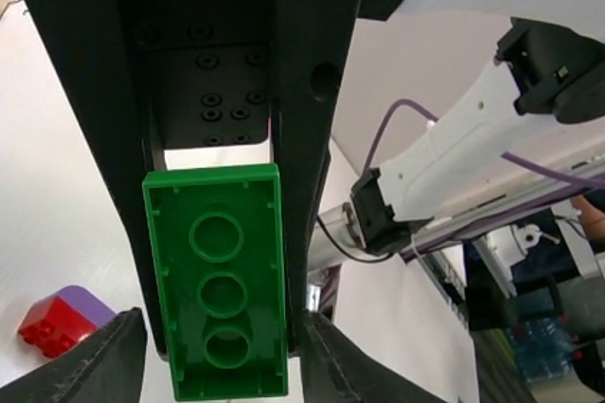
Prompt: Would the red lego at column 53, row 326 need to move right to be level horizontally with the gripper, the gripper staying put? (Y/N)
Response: Y

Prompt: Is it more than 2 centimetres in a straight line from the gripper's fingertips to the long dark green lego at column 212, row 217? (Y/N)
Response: Y

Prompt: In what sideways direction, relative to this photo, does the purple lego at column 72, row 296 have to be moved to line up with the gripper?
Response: right

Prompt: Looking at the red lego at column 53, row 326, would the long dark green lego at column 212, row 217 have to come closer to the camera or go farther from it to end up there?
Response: farther

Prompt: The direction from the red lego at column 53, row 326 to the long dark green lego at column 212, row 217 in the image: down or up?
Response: up

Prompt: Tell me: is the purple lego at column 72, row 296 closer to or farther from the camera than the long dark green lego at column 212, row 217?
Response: farther

